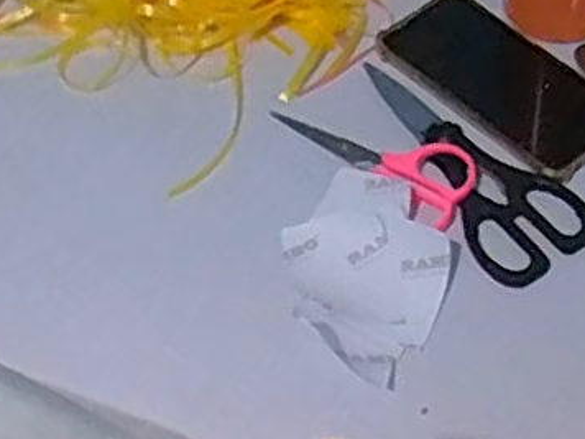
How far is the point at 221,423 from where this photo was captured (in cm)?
55.5

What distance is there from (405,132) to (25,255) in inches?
9.30

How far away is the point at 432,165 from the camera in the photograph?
2.044 feet

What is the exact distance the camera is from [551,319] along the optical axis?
1.848 ft

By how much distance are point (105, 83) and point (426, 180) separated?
0.224m

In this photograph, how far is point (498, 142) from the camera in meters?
0.635

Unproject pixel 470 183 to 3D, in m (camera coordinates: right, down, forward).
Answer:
(0.108, -0.022, 0.614)

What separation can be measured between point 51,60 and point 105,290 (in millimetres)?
186

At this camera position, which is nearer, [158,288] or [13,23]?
[158,288]

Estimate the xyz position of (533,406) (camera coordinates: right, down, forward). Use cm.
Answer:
(12.9, 10.1, 53.7)

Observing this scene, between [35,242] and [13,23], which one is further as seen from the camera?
[13,23]

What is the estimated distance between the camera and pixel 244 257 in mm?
613

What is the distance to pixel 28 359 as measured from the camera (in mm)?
599

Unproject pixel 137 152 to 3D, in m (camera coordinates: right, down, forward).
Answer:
(-0.093, -0.042, 0.668)

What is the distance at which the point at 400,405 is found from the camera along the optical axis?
1.778 feet

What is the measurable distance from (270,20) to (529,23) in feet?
0.588

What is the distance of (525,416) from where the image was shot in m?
0.535

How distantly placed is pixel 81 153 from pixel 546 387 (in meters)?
0.325

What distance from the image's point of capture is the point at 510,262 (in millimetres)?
583

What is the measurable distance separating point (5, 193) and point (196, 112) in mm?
123
